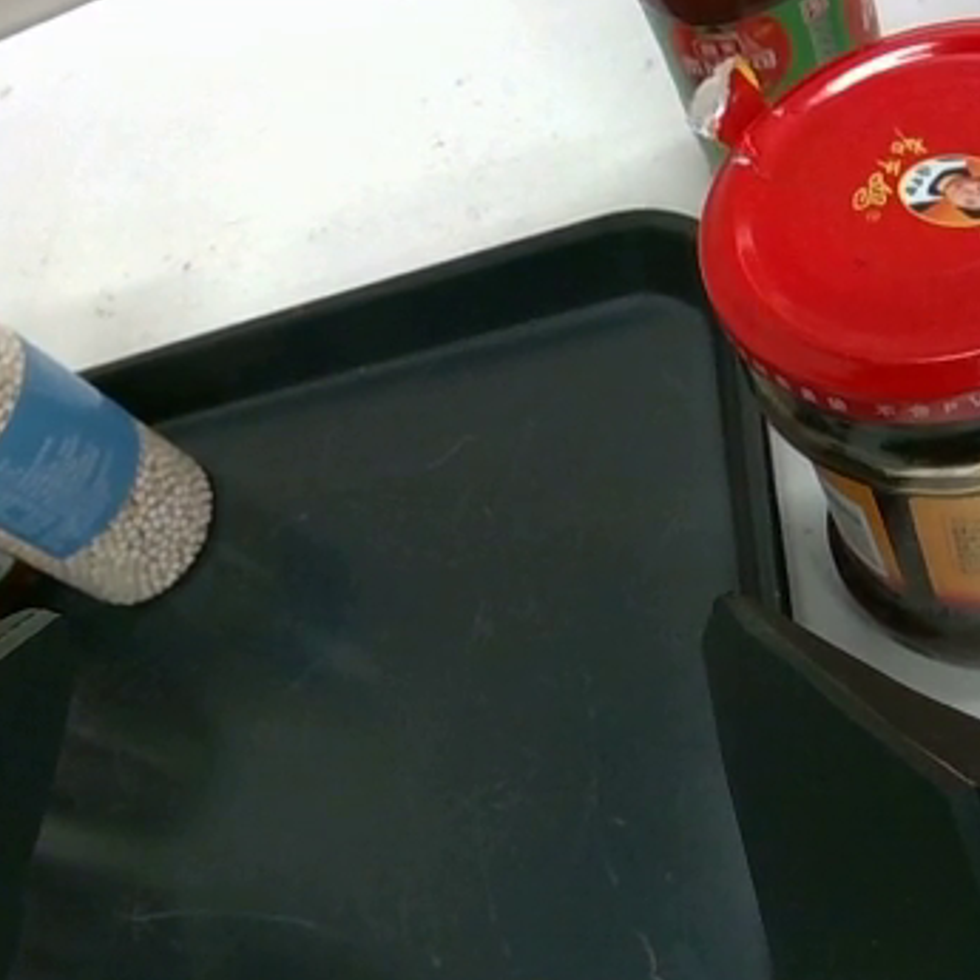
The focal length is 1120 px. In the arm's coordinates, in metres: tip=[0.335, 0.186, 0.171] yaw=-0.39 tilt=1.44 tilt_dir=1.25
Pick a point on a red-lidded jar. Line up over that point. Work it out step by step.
Red-lidded jar: pixel (955, 222)
Spot straight below the gripper: (706, 857)
Gap right in the picture: about 0.082 m
Gap up in the picture: about 0.049 m
Picture right, in the arm's axes = (cos(yaw), sin(yaw)) = (cos(-0.39), sin(-0.39)) = (0.925, -0.380)
Picture up, in the arm's axes = (-sin(yaw), cos(yaw)) = (0.380, 0.925)
Move = gap right * picture right + gap up * picture up = 0.082 * (0.925, -0.380) + 0.049 * (0.380, 0.925) = (0.094, 0.014) m
Goal = tip + move = (0.335, 0.186) + (0.094, 0.014) = (0.429, 0.200) m
Distance to move = sqrt(0.094^2 + 0.014^2) = 0.095 m
Lined up to begin with (within 0.02 m)? 0.095 >= 0.02, so no
